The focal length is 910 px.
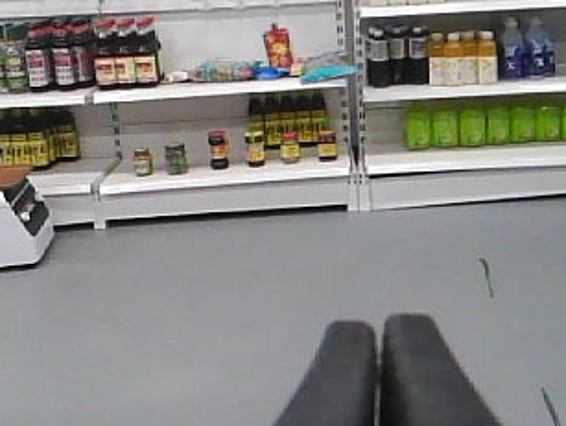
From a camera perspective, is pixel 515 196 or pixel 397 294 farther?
pixel 515 196

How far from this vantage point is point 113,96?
126.57 inches

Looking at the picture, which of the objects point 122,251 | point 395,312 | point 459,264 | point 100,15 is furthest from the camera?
point 100,15

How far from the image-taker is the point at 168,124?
3.584m

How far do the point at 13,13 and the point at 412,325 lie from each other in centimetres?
363.0

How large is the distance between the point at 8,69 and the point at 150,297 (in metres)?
1.161

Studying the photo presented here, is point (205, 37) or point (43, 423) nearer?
point (43, 423)

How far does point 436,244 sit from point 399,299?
1.397 feet

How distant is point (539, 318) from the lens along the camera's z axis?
90.91 inches

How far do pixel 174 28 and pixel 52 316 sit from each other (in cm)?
133.6

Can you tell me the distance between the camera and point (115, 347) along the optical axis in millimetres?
2381

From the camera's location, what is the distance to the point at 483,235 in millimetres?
2925

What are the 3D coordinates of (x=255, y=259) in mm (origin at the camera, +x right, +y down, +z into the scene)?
(-86, 145, 2892)

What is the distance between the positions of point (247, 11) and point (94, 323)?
1451mm

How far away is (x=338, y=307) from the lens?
248.2 centimetres

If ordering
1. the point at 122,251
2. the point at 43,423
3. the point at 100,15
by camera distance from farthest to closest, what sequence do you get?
the point at 100,15
the point at 122,251
the point at 43,423

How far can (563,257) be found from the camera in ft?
8.782

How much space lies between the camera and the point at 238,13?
136.36 inches

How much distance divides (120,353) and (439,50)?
1541 millimetres

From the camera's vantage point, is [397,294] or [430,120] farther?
[430,120]

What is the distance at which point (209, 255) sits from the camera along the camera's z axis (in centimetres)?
294.6

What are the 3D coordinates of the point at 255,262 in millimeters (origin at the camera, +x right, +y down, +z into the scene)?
(-85, 154, 2857)

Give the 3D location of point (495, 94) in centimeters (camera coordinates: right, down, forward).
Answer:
(78.5, -43.6, 330.7)
